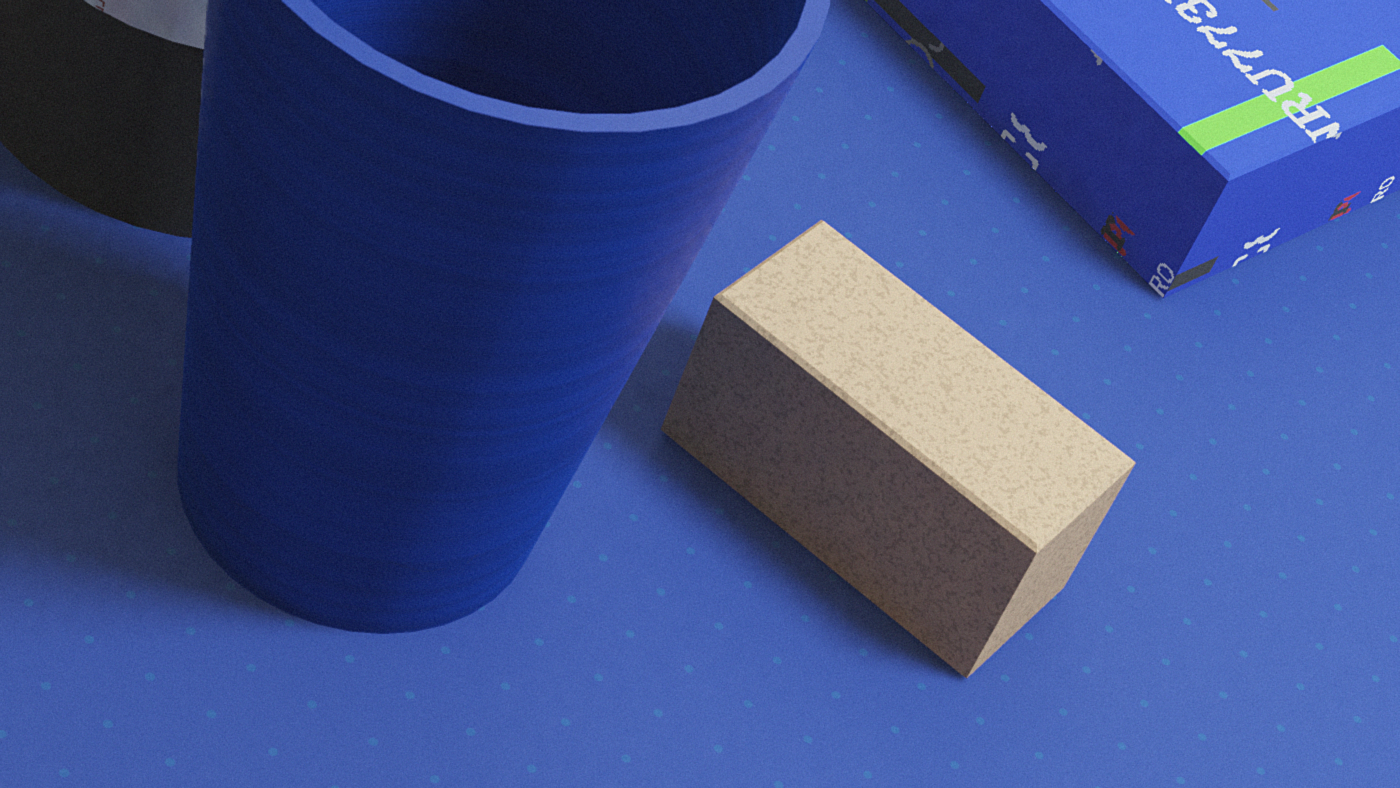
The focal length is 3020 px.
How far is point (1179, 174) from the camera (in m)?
0.523
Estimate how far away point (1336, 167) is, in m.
0.544
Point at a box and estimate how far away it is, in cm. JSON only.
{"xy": [893, 445], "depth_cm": 45.0}
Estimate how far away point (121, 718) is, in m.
0.417
